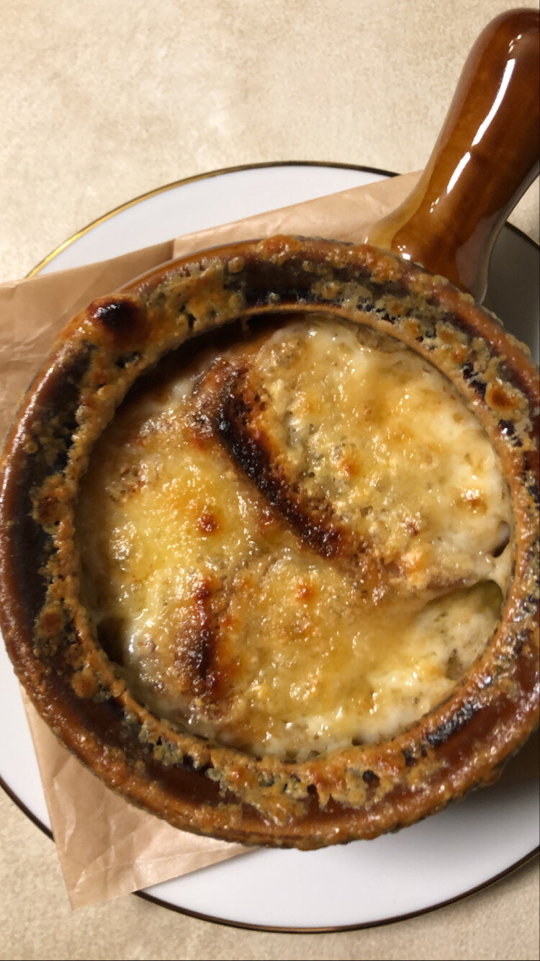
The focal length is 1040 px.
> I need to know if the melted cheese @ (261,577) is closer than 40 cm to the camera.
Yes
